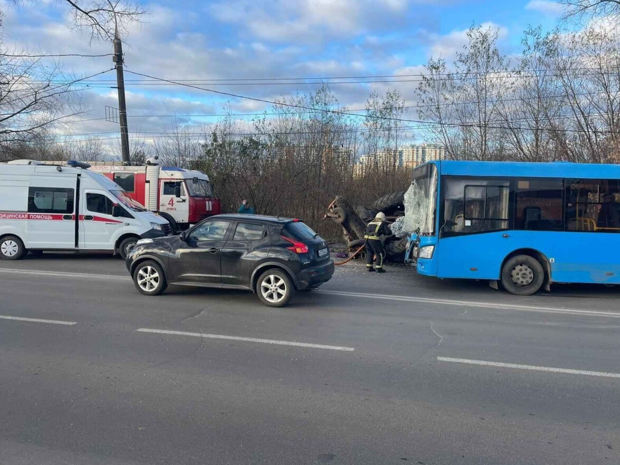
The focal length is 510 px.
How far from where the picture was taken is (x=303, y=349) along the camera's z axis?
6.44 meters

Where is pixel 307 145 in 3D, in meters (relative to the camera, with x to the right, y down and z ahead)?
(-0.14, -4.28, 24.89)

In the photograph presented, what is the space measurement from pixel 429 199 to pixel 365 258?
4.88 meters

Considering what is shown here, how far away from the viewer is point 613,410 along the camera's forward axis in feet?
15.5

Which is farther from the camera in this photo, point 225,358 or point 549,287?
point 549,287

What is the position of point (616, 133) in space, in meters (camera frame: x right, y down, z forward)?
(11.78, -3.82, 19.53)

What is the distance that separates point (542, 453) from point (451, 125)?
2190 cm

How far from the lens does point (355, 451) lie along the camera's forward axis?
3.87 metres

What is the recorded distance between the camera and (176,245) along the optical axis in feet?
30.8

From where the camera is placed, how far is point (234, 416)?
14.6 ft

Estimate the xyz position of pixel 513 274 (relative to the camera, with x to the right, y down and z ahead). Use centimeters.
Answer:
(426, 89, 1065)

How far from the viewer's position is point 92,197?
14.3 meters

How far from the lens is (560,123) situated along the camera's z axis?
72.0 feet

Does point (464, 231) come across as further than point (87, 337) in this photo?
Yes

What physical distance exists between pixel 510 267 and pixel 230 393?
25.0 ft

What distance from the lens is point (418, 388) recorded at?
5185mm

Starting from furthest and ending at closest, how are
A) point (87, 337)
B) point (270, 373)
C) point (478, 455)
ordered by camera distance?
point (87, 337), point (270, 373), point (478, 455)

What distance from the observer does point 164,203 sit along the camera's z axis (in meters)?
20.5

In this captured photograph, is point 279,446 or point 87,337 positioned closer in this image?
point 279,446

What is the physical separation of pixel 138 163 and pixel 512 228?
16.3 metres

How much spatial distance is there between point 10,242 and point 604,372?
1465cm

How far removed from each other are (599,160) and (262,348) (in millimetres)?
19296

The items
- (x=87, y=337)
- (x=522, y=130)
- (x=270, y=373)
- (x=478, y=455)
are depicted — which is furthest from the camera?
(x=522, y=130)
